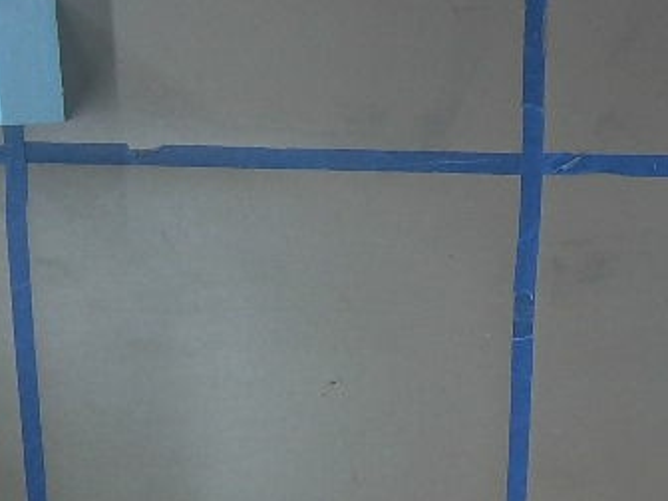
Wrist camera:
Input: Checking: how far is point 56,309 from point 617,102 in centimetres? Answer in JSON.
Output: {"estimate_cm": 28.5}
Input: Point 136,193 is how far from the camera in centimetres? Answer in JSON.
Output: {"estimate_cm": 45.5}
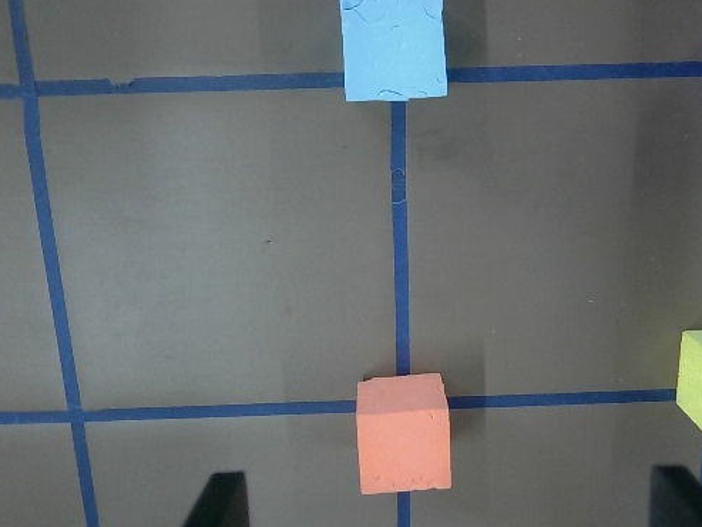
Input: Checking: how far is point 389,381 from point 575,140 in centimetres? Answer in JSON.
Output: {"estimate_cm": 21.2}
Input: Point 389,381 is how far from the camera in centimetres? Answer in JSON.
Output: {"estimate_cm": 47.5}
